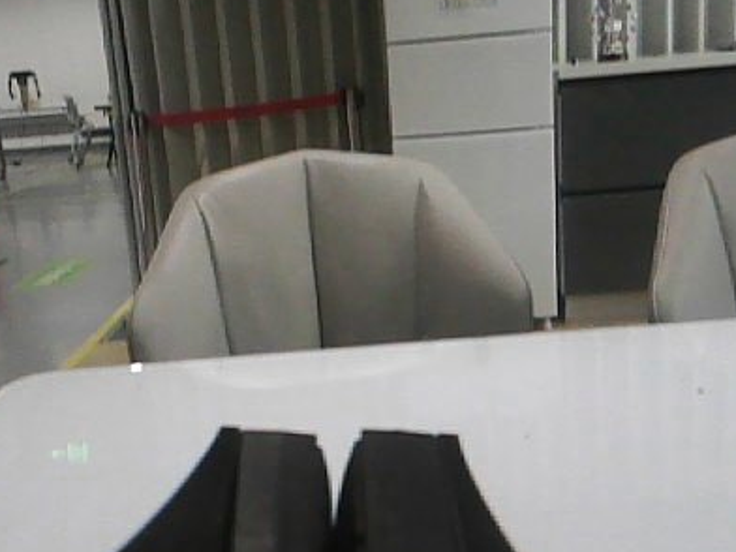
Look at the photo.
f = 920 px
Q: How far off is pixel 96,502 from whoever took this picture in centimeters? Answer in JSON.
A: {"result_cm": 62.9}
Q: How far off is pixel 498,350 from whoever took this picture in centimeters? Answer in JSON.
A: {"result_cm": 88.4}
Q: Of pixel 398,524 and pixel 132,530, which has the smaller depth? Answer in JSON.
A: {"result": "pixel 398,524"}
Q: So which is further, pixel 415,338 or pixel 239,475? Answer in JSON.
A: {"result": "pixel 415,338"}
